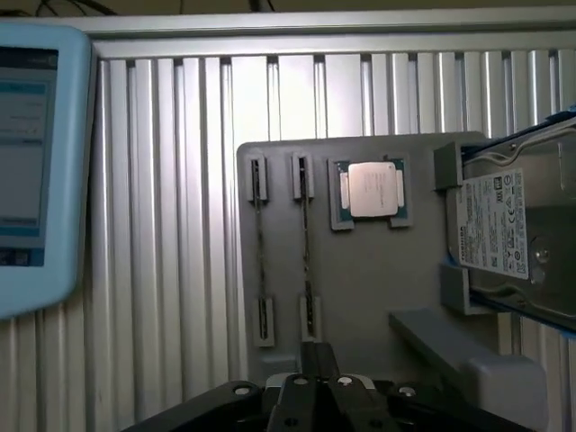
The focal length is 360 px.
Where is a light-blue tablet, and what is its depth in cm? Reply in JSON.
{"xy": [47, 60], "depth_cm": 26.6}
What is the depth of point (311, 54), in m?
0.300
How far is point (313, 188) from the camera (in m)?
0.290
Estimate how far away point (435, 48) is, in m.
0.299
